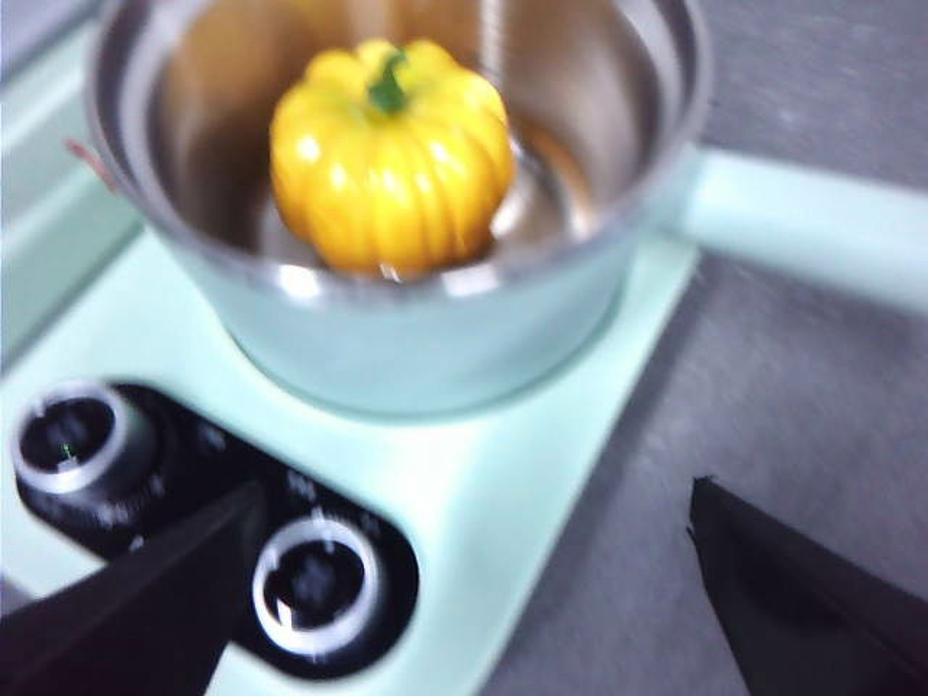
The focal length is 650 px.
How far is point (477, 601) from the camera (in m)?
0.189
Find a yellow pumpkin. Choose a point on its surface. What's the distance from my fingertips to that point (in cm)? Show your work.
Where the fingertips would meet: at (480, 502), depth ≈ 12.3 cm
Yellow pumpkin: at (392, 152), depth ≈ 19.9 cm
Ahead = object depth − fingertip depth = 19.9 − 12.3 = 7.6 cm
Right of the fingertips ≈ -2.6 cm
Down from the fingertips ≈ -8.9 cm
Total distance = √(ahead² + right² + down²) = √(7.6² + (-2.6)² + (-8.9)²) = 12.0 cm
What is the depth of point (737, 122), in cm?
34.5
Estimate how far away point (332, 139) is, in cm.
20.1
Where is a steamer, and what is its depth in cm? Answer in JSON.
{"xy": [435, 341], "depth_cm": 15.9}
